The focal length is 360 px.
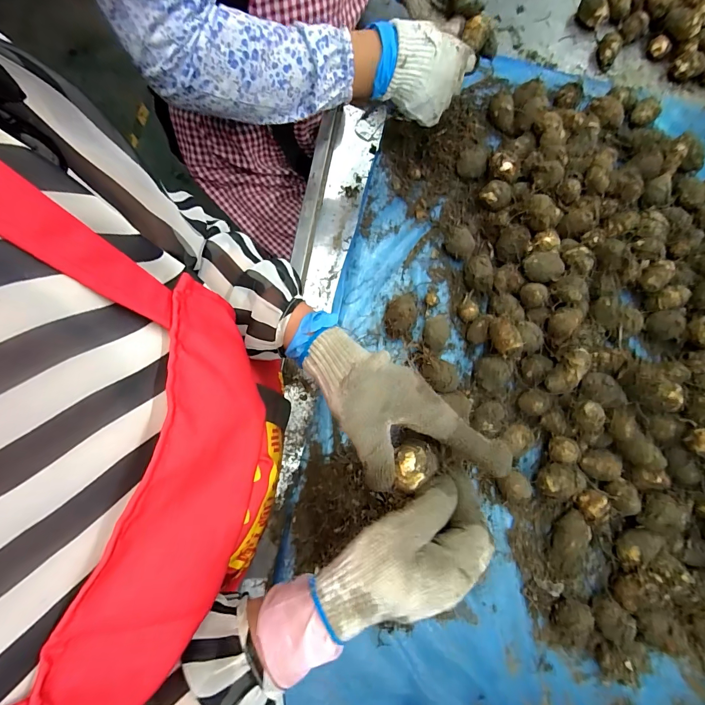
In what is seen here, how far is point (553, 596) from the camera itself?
1.410ft

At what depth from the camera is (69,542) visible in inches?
6.32

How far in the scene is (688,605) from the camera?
1.405 ft

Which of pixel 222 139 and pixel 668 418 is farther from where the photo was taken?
pixel 222 139

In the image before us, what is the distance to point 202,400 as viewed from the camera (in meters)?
0.21

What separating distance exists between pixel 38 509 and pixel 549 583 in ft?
1.69

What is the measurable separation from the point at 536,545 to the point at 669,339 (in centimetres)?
33.8

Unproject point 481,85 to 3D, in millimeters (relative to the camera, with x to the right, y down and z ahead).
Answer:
(209, -431, 578)

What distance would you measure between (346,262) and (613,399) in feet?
1.25

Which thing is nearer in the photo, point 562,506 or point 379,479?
point 379,479

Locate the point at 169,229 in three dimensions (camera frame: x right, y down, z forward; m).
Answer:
(-0.130, -0.088, 0.256)

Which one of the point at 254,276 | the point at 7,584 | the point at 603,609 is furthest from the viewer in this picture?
the point at 603,609

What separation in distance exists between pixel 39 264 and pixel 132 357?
5.6 centimetres

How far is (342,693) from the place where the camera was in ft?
1.35

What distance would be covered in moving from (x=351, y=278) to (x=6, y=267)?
396 millimetres

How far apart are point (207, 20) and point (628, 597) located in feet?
2.44

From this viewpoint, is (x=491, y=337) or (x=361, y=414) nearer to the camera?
(x=361, y=414)

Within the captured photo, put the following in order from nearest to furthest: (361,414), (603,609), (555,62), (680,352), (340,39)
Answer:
(361,414)
(340,39)
(603,609)
(680,352)
(555,62)

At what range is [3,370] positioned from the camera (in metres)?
0.14

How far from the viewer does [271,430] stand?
360mm

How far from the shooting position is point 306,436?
472 mm

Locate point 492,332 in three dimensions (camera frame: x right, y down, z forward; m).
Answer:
(0.178, -0.026, 0.455)

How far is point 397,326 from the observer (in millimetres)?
472
